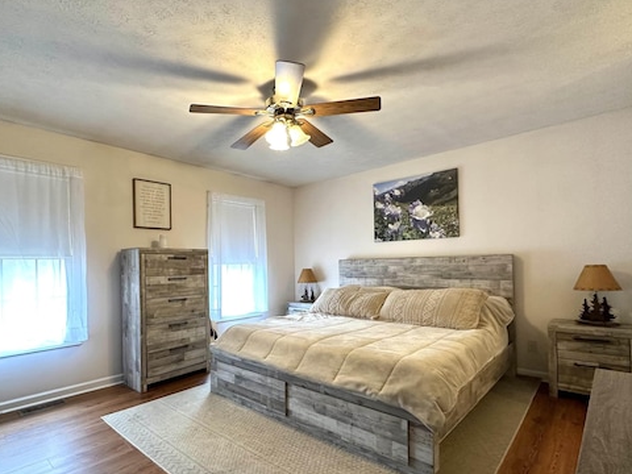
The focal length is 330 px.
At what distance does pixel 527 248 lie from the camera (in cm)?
368

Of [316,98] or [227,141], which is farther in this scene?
[227,141]

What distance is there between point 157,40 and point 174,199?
7.51 feet

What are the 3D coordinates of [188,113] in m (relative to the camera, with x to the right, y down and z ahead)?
(-1.09, -1.03, 2.80)

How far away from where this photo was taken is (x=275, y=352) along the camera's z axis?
250 cm

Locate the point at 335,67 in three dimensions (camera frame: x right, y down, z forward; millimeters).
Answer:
(101, -1085, 2304)

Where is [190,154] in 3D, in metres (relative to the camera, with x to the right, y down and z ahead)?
(-1.47, -0.93, 3.78)

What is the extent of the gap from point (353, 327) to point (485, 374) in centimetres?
109

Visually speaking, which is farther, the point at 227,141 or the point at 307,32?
the point at 227,141

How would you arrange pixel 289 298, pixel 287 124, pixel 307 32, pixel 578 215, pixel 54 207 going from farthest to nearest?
1. pixel 289 298
2. pixel 578 215
3. pixel 54 207
4. pixel 287 124
5. pixel 307 32

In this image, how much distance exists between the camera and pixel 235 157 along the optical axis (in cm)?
393

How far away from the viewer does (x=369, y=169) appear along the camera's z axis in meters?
4.70

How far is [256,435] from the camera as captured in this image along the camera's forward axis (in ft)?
7.32

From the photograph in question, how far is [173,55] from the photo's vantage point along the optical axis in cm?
205

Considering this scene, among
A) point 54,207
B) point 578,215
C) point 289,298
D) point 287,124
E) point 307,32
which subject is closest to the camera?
point 307,32

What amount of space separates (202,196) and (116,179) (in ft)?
3.42

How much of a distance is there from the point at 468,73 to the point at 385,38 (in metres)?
0.77

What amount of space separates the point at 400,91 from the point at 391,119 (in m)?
0.47

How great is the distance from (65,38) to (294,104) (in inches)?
53.8

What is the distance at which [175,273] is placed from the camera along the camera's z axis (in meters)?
3.41

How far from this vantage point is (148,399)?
9.21 ft

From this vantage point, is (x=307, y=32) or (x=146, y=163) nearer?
(x=307, y=32)

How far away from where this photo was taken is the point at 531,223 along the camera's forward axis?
12.1ft
